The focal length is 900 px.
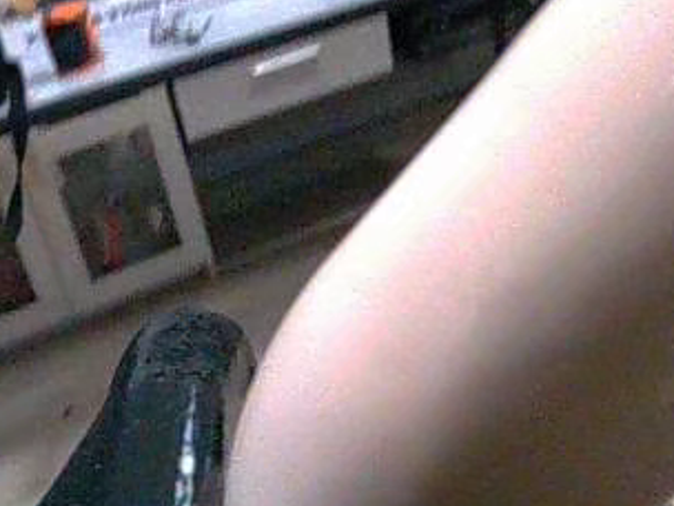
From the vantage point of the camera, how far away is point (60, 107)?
1.09 meters

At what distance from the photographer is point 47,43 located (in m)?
1.15

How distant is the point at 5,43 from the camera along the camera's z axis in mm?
1167

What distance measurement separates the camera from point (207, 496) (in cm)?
6.3

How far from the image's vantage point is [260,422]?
0.06 m
